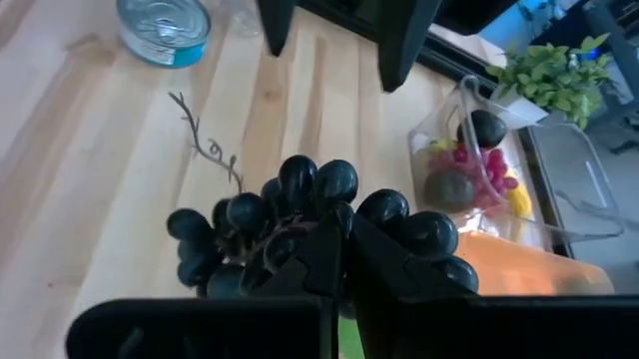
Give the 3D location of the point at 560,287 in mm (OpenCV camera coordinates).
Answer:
(338, 155, 448)

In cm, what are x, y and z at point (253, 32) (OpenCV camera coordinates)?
(-8.1, -18.1, 40.5)

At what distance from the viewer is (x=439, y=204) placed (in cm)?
38.6

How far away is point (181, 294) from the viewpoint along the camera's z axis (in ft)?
0.83

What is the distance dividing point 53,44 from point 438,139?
16.01 inches

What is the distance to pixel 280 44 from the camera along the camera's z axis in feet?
0.36

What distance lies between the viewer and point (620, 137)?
113.52 inches

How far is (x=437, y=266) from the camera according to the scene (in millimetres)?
101

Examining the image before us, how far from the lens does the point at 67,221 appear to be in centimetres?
23.8

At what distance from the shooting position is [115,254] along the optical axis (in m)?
0.24

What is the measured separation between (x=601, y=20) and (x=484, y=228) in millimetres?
3559

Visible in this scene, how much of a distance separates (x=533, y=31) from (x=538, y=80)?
147.20 inches

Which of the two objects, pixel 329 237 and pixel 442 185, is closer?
pixel 329 237

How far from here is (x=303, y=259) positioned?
0.239 feet

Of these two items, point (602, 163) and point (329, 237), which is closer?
point (329, 237)

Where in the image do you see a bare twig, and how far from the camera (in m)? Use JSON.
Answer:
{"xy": [201, 147], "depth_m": 0.310}

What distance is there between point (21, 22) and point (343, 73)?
341 mm

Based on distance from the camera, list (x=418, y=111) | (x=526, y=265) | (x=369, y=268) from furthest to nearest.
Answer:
(x=418, y=111) → (x=526, y=265) → (x=369, y=268)
